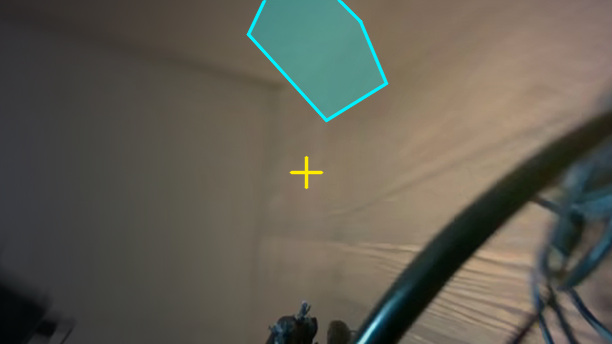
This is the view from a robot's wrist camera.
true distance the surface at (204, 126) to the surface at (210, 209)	0.21 metres
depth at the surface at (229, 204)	1.08 metres
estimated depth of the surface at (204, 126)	1.08 metres
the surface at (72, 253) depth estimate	0.95 metres
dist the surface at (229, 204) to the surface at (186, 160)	0.15 metres
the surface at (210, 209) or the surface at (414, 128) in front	The surface at (414, 128)
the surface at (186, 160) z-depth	1.06 metres
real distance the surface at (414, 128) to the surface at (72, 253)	0.83 metres
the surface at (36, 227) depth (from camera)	0.94 metres
